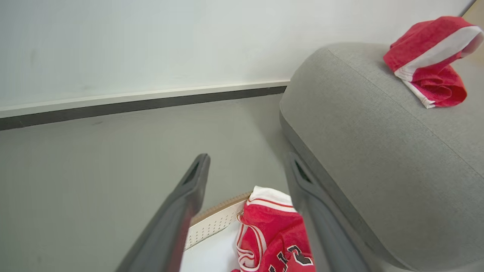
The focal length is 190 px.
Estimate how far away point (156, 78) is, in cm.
55.9
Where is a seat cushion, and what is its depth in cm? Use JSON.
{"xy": [397, 150], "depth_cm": 34.3}
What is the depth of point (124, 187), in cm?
44.5
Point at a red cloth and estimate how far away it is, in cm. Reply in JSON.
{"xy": [441, 40], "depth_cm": 30.9}
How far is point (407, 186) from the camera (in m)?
0.336
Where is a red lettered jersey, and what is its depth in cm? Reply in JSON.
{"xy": [273, 244], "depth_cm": 34.3}
